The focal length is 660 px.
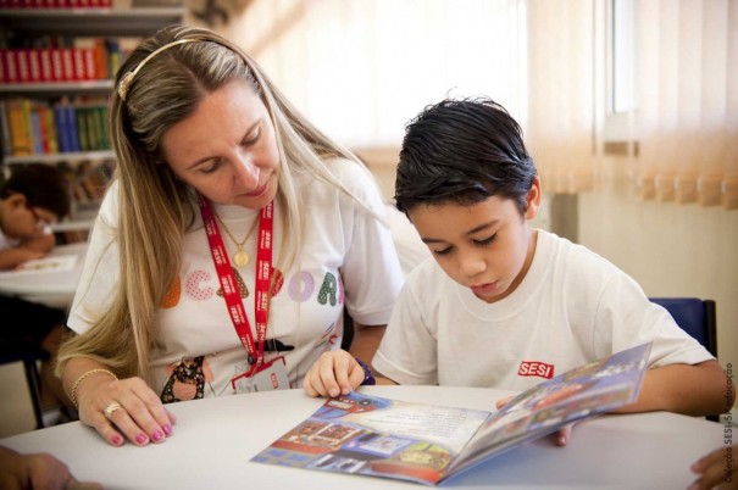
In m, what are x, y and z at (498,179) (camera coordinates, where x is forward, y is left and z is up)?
(0.93, -0.18, 0.09)

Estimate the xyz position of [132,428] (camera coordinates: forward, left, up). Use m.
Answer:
(0.84, 0.30, -0.23)

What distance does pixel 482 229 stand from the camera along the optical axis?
913mm

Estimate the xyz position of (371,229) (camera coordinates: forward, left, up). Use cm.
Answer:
(129, 0, 3)

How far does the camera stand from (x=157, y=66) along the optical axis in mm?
1068

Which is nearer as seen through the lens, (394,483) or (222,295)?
(394,483)

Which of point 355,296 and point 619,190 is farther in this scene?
point 619,190

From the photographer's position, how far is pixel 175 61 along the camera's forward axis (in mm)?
1065

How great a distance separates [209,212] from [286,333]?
267 mm

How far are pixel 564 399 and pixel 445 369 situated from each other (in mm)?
482

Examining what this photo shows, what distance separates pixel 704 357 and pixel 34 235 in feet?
8.59

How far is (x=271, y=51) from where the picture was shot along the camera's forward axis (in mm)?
4352

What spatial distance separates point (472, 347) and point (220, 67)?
2.01 feet

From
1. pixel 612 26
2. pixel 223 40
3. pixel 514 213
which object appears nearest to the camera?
pixel 514 213

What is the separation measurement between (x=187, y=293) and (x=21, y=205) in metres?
2.06

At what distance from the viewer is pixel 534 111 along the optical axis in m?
2.08

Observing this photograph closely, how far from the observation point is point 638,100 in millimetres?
1718

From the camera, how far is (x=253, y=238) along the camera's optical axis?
1224 mm

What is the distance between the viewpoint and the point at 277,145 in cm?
115

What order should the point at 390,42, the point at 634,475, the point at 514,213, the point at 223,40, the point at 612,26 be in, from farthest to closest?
the point at 390,42 > the point at 612,26 > the point at 223,40 > the point at 514,213 > the point at 634,475

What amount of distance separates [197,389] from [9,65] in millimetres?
3525

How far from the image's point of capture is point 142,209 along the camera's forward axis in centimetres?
116
